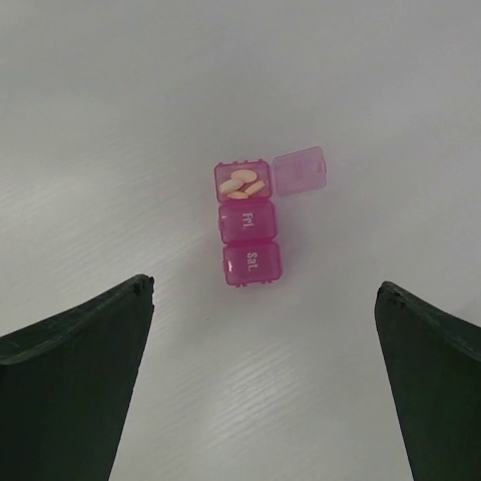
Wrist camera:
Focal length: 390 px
Operator: The distance from the gripper fingertips to the lid at [300, 170] is what? Measure in metres.
Robot: 0.132 metres
Operator: Tell me how much farther the gripper must advance to line up with the pink pill box at [249, 225]. Measure in metres.
Robot: 0.098 metres
Operator: Should the TCP slide left or right to align with the pink pill box at [249, 225]?
Robot: left
